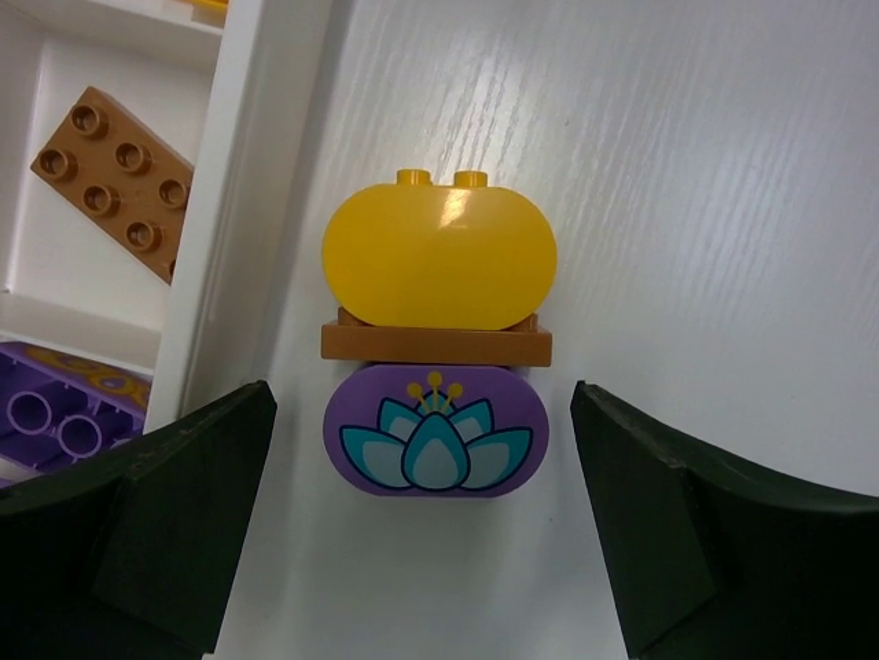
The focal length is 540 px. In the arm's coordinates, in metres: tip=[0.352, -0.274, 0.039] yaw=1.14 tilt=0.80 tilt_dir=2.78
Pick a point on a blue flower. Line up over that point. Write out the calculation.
Blue flower: pixel (436, 443)
Going straight down, the gripper lands at: (420, 397)
Error right in the image ≈ 0.005 m
Error up in the image ≈ -0.013 m
Image right, in the arm's axes = (cos(yaw), sin(yaw)) = (cos(1.14), sin(1.14)) = (0.418, 0.909)
Image up, in the arm's axes = (-sin(yaw), cos(yaw)) = (-0.909, 0.418)
Move = error right · image right + error up · image up = 0.005 · (0.418, 0.909) + (-0.013) · (-0.909, 0.418) = (0.014, -0.001) m
Goal = tip + move = (0.352, -0.274) + (0.014, -0.001) = (0.366, -0.275) m
Length of the move = √(0.014² + (-0.001)²) = 0.014 m
Lined up to begin with (within 0.02 m)? 0.014 < 0.02, so yes
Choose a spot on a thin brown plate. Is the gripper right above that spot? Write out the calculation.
Thin brown plate: pixel (436, 343)
Going straight down, the gripper lands at: (420, 397)
Error right in the image ≈ 0.005 m
Error up in the image ≈ 0.015 m
Image right, in the arm's axes = (cos(yaw), sin(yaw)) = (cos(1.14), sin(1.14)) = (0.418, 0.909)
Image up, in the arm's axes = (-sin(yaw), cos(yaw)) = (-0.909, 0.418)
Move = error right · image right + error up · image up = 0.005 · (0.418, 0.909) + 0.015 · (-0.909, 0.418) = (-0.012, 0.011) m
Goal = tip + move = (0.352, -0.274) + (-0.012, 0.011) = (0.340, -0.263) m
Length of the move = √((-0.012)² + 0.011²) = 0.016 m
Lined up (within 0.02 m)? 0.016 < 0.02, so yes
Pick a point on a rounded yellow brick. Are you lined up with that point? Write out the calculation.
Rounded yellow brick: pixel (440, 253)
Going straight down, the gripper lands at: (420, 397)
Error right in the image ≈ 0.006 m
Error up in the image ≈ 0.039 m
Image right, in the arm's axes = (cos(yaw), sin(yaw)) = (cos(1.14), sin(1.14)) = (0.418, 0.909)
Image up, in the arm's axes = (-sin(yaw), cos(yaw)) = (-0.909, 0.418)
Move = error right · image right + error up · image up = 0.006 · (0.418, 0.909) + 0.039 · (-0.909, 0.418) = (-0.033, 0.022) m
Goal = tip + move = (0.352, -0.274) + (-0.033, 0.022) = (0.319, -0.252) m
Length of the move = √((-0.033)² + 0.022²) = 0.040 m
Lined up (within 0.02 m)? 0.040 ≥ 0.02, so no
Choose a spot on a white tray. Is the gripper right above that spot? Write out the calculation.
White tray: pixel (254, 180)
Going straight down, the gripper lands at: (420, 397)
Error right in the image ≈ -0.038 m
Error up in the image ≈ 0.056 m
Image right, in the arm's axes = (cos(yaw), sin(yaw)) = (cos(1.14), sin(1.14)) = (0.418, 0.909)
Image up, in the arm's axes = (-sin(yaw), cos(yaw)) = (-0.909, 0.418)
Move = error right · image right + error up · image up = -0.038 · (0.418, 0.909) + 0.056 · (-0.909, 0.418) = (-0.067, -0.011) m
Goal = tip + move = (0.352, -0.274) + (-0.067, -0.011) = (0.285, -0.285) m
Length of the move = √((-0.067)² + (-0.011)²) = 0.068 m
Lined up (within 0.02 m)? 0.068 ≥ 0.02, so no
